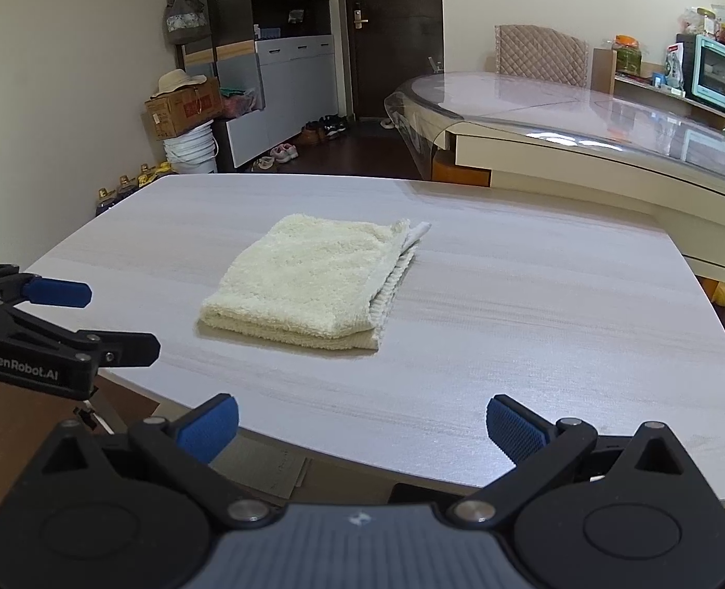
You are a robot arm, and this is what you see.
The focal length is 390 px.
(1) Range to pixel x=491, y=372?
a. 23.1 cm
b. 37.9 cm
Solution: a
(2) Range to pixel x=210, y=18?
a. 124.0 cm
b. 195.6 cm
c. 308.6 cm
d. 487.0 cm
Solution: b
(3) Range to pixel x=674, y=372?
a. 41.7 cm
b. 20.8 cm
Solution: b
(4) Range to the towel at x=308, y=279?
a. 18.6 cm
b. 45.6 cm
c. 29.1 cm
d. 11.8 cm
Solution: c
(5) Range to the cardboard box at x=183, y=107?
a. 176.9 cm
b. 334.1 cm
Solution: a
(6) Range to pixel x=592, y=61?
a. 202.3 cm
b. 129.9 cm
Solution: b
